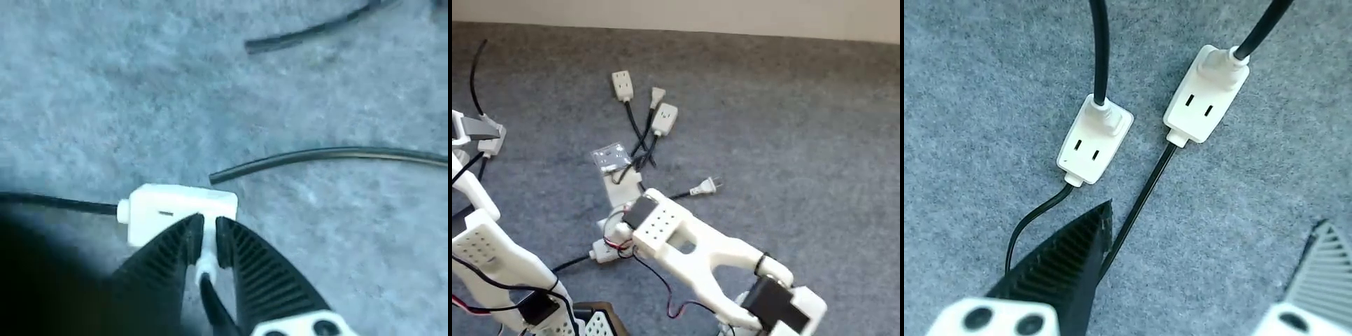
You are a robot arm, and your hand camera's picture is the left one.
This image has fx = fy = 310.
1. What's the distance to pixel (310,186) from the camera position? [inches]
approx. 5.3 in
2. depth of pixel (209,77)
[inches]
approx. 5.1 in
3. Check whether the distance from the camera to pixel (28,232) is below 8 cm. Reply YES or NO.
NO
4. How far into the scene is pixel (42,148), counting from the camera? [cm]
approx. 14.5 cm
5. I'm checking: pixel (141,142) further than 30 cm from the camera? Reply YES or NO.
NO
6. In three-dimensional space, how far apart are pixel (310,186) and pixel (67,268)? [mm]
approx. 126 mm
